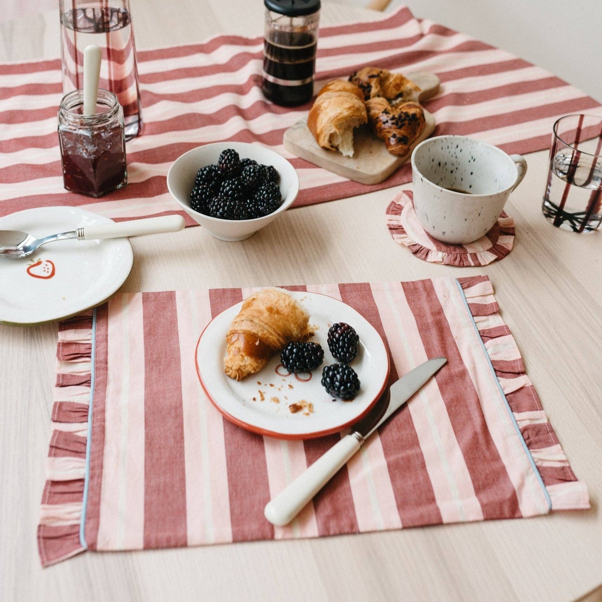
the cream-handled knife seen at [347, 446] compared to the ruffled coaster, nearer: cream-handled knife
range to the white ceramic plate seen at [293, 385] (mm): 797
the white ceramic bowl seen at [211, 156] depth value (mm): 982
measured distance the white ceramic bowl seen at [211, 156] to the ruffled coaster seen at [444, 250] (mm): 265
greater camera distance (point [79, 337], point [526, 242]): point [526, 242]
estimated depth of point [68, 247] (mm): 911
